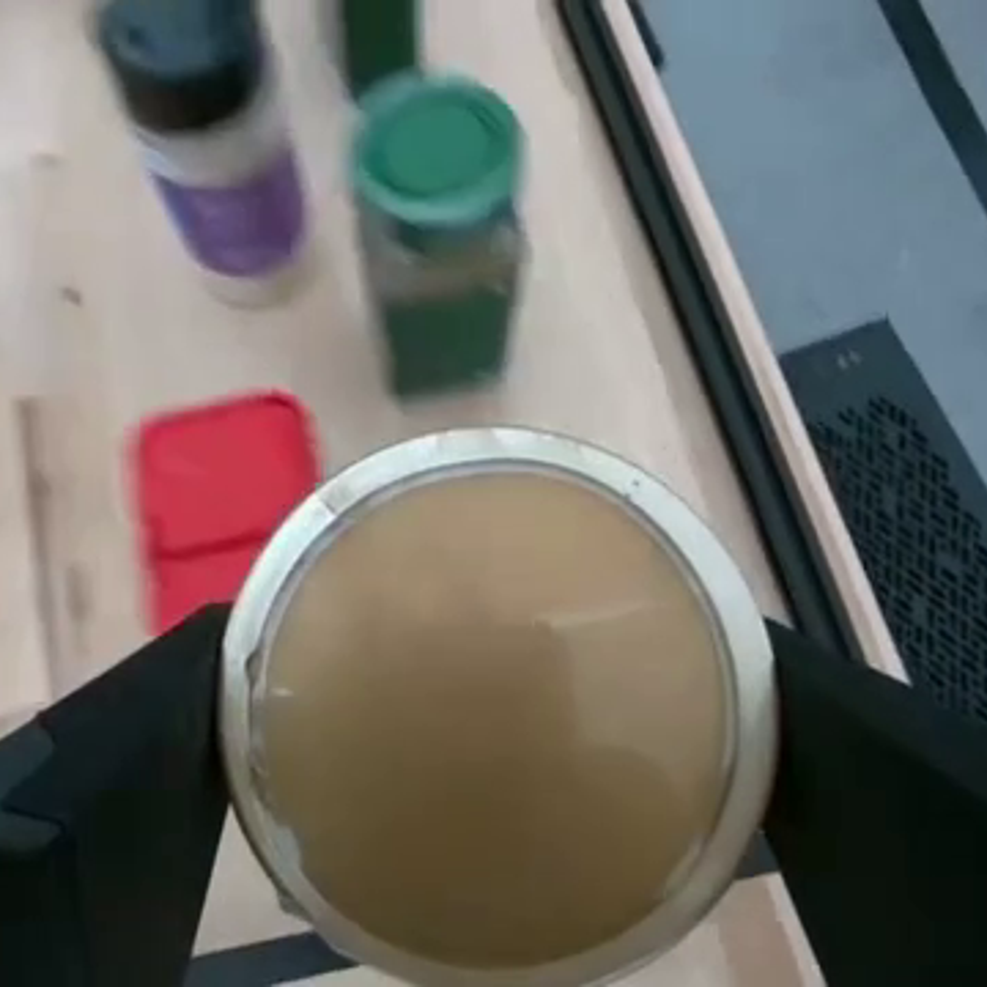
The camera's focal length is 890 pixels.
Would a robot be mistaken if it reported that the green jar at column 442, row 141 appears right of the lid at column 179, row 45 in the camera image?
no
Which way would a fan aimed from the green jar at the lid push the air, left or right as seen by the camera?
left
